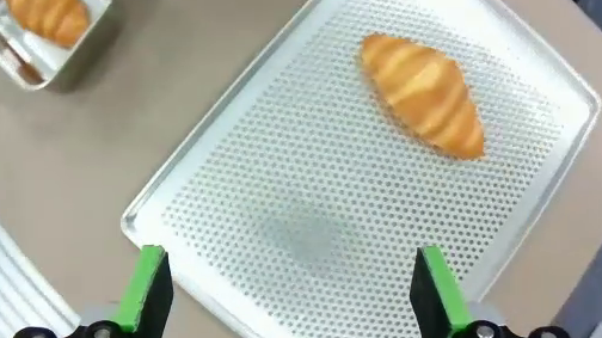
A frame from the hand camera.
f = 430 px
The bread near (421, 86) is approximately 6.9 cm in width.
